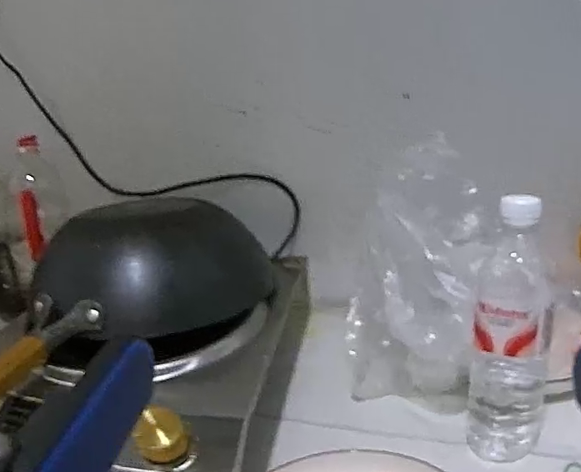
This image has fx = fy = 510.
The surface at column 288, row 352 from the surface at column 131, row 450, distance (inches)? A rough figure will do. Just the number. 12
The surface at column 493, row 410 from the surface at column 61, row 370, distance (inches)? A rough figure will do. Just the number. 15
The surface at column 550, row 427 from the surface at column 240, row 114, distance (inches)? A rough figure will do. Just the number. 22
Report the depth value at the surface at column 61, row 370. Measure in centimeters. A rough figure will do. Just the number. 42
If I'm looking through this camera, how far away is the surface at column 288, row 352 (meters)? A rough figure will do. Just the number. 0.63
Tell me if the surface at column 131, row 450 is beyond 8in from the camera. yep
